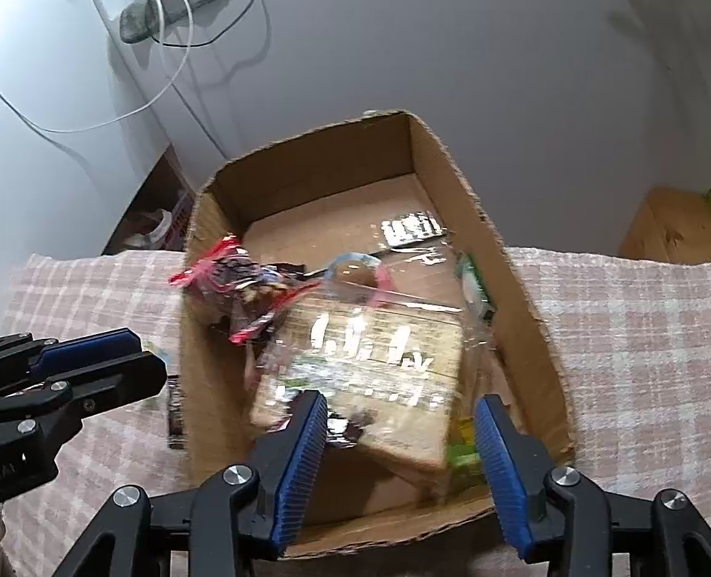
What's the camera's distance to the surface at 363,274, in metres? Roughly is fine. 0.25 metres.
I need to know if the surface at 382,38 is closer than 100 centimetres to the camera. Yes.
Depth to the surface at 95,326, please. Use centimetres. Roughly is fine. 30 centimetres.
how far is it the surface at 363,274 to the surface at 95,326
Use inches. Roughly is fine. 10 inches.
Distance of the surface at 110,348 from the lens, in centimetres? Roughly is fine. 15 centimetres.
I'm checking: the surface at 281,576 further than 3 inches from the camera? Yes.
